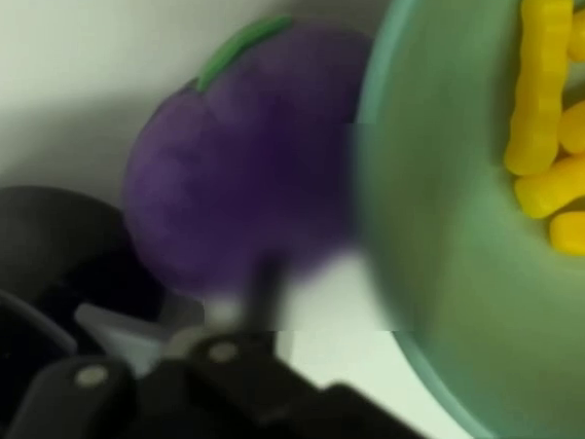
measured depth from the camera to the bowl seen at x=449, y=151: 21 centimetres
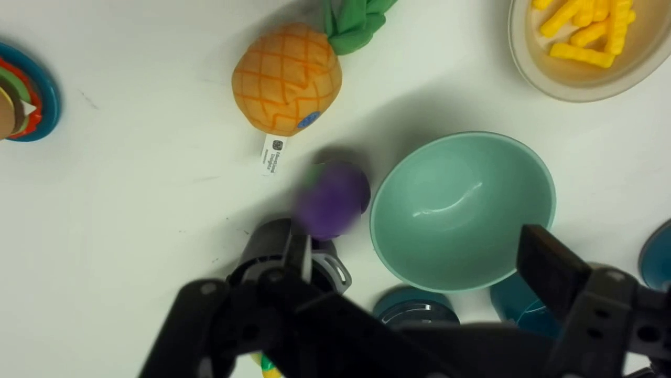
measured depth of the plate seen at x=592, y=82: 36 centimetres
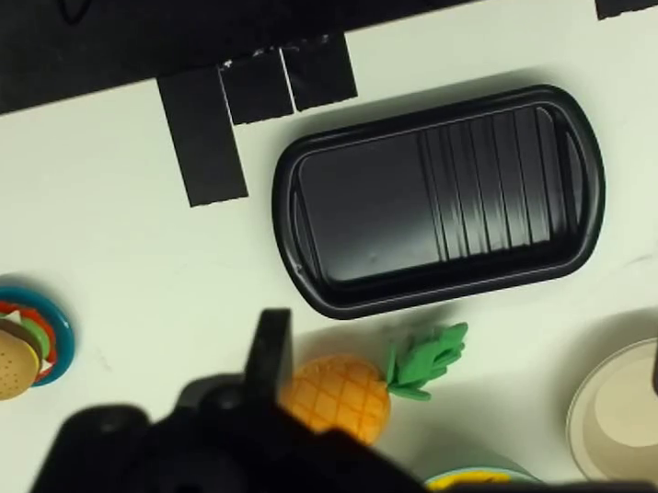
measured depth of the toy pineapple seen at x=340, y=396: 53 centimetres
